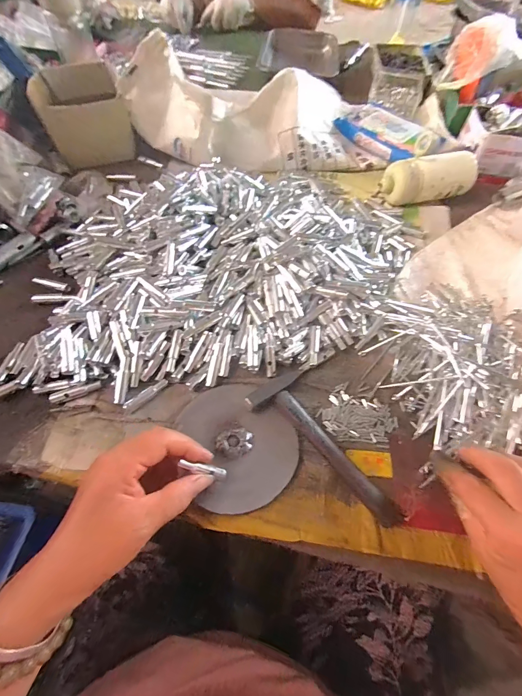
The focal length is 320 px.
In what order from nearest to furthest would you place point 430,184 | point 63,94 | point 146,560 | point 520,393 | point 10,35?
point 520,393 < point 146,560 < point 430,184 < point 63,94 < point 10,35

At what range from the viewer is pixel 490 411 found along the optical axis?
335 millimetres

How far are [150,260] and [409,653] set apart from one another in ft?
1.81

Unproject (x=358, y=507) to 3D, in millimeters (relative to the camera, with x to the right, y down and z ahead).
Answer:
(91, 150, 305)

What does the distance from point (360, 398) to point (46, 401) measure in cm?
34.9

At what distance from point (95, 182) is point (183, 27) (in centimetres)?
72.1

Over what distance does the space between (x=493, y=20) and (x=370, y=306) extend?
68.2 cm

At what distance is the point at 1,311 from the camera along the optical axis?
1.395 feet

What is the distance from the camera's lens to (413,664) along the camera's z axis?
1.141 ft

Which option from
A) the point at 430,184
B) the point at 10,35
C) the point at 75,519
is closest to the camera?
the point at 75,519

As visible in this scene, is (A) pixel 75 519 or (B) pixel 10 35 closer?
(A) pixel 75 519

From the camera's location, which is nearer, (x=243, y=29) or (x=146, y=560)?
(x=146, y=560)

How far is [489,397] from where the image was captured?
0.34 metres

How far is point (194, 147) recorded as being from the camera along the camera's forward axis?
56.7 centimetres

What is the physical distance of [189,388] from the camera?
1.198 feet

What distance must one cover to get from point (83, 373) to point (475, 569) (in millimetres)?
424

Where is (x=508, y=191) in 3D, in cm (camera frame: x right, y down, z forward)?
(40.4, -25.5, 52.9)

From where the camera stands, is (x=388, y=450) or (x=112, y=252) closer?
(x=388, y=450)

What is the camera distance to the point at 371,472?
1.059ft

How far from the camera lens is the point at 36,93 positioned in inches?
21.60

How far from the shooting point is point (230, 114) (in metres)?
0.55

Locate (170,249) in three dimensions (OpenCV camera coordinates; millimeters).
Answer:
(-120, -131, 430)

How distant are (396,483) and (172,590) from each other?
29.1cm
